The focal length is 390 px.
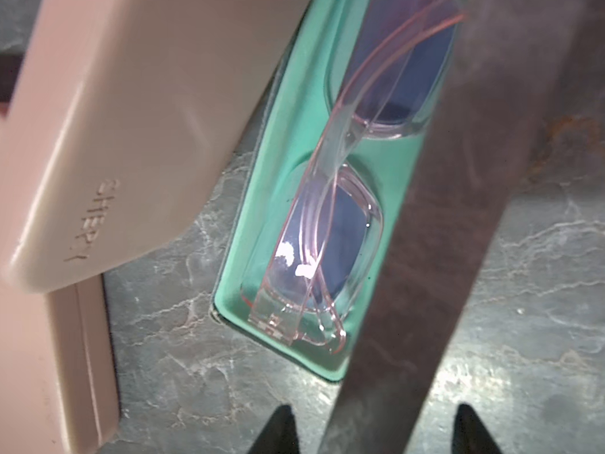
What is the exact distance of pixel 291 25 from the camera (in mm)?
127

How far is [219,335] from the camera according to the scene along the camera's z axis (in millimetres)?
196

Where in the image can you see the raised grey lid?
(431,206)

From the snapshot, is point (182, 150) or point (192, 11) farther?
point (182, 150)

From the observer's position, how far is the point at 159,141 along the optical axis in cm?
10.9

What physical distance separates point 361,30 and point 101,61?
8.5 centimetres

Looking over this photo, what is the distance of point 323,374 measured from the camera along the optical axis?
17.3cm

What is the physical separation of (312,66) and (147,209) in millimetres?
71

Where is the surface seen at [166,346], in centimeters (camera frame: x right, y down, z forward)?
(-6.5, 5.5, 21.0)

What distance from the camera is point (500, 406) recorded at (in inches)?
5.89

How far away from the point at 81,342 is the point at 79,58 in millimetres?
160

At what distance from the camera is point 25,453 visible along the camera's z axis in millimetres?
216

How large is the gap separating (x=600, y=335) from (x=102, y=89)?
0.554ft

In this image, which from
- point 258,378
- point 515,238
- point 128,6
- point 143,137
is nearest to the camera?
point 128,6

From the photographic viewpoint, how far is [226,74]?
0.375 ft

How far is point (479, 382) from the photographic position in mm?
151

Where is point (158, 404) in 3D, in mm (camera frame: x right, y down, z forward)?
(-71, 85, 221)

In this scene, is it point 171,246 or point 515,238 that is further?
point 171,246
